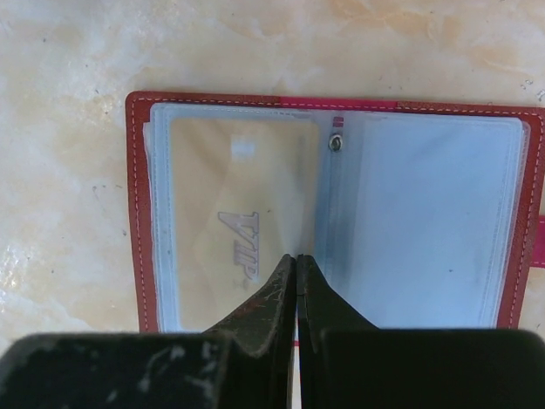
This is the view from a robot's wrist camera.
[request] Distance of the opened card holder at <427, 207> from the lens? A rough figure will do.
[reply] The opened card holder at <427, 207> sits about 14 cm away.
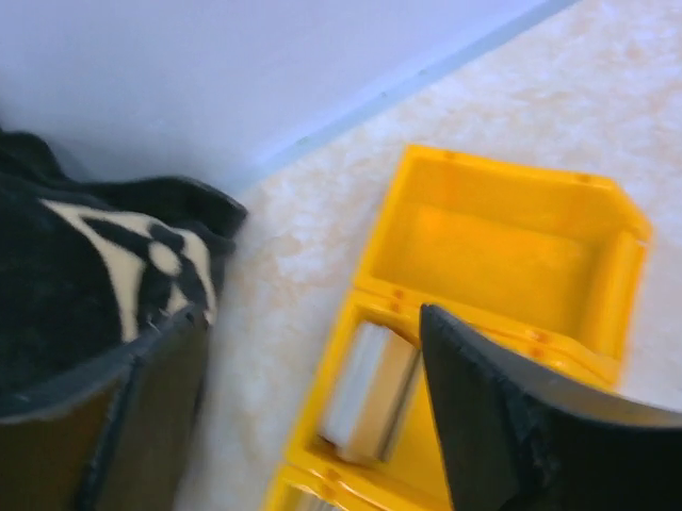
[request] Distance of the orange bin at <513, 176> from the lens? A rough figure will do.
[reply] The orange bin at <513, 176> sits about 32 cm away.
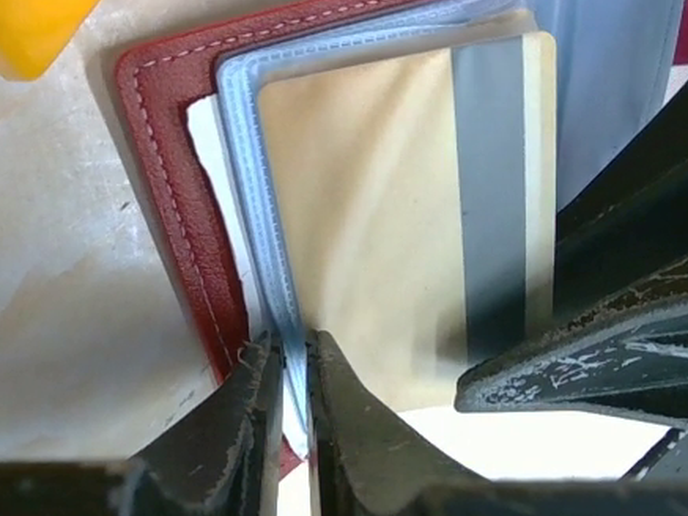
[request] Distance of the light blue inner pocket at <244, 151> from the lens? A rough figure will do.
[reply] The light blue inner pocket at <244, 151> sits about 13 cm away.
